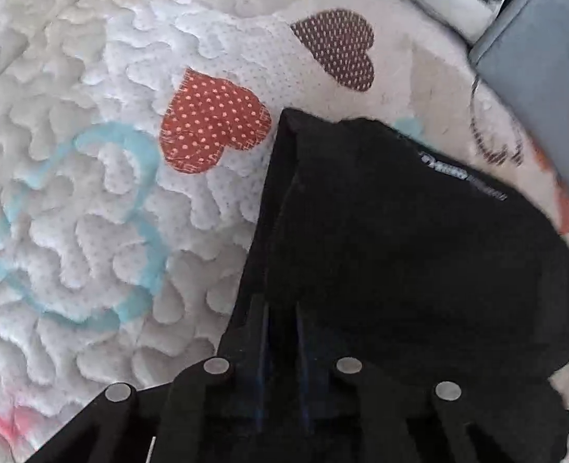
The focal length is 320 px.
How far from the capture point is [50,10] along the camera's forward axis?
0.12 metres

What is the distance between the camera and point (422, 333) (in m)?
0.17

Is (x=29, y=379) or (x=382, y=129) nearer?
(x=29, y=379)

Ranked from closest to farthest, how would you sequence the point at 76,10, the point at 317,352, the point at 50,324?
the point at 317,352 < the point at 50,324 < the point at 76,10

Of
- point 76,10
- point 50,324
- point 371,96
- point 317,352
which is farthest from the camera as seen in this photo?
point 371,96

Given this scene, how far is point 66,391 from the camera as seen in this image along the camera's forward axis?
3.99 inches

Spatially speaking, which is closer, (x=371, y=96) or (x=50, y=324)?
(x=50, y=324)

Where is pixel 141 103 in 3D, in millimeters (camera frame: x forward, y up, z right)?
(143, 65, -73)

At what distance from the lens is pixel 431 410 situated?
6.2cm

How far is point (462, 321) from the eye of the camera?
17.8 centimetres

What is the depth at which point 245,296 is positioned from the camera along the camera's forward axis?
14.3 cm

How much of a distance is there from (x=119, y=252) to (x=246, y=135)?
0.09 m

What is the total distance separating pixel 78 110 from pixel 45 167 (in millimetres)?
33

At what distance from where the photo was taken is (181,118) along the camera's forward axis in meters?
0.15

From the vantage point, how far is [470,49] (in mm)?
287

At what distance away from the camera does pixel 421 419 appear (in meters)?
0.06

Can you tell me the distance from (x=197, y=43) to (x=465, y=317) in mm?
240

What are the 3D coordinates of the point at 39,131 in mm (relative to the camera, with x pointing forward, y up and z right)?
(116, 47, -120)

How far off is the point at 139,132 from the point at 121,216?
4.3 cm

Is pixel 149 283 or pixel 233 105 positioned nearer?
pixel 149 283

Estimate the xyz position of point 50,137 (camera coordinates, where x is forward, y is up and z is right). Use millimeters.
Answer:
(119, 44, -113)

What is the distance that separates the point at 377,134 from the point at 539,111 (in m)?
0.29

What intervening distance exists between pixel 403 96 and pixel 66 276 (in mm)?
252
